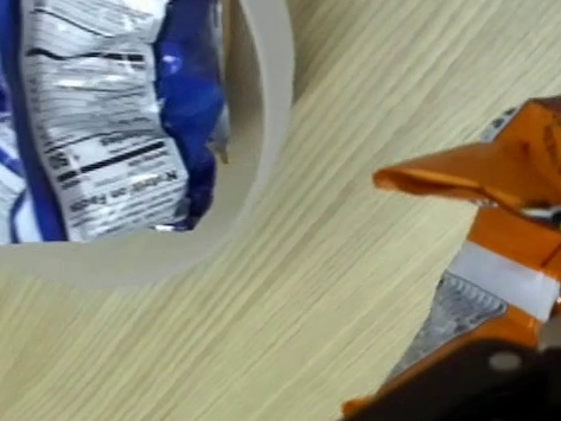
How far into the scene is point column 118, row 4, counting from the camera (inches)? about 12.9 in
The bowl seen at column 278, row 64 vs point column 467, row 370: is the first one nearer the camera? no
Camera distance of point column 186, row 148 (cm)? about 35.9 cm
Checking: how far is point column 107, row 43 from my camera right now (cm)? about 34.0 cm
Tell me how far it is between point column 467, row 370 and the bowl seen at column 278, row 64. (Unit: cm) about 21.7 cm
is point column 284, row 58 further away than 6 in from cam yes
